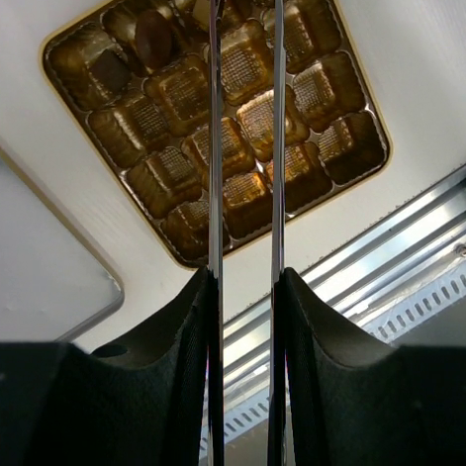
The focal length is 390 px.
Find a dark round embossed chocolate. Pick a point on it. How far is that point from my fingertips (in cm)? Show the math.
Where the fingertips would meet: pixel (246, 278), depth ≈ 14.9 cm
Dark round embossed chocolate: pixel (153, 40), depth ≈ 25.6 cm
Forward = object depth - fingertip depth = 25.6 - 14.9 = 10.7 cm
Right of the fingertips ≈ -6.4 cm
Down from the fingertips ≈ -14.5 cm
Distance = √(forward² + right² + down²) = √(10.7² + (-6.4)² + (-14.5)²) = 19.1 cm
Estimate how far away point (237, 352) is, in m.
0.40
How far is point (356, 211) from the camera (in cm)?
35.4
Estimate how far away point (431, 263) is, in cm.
38.4
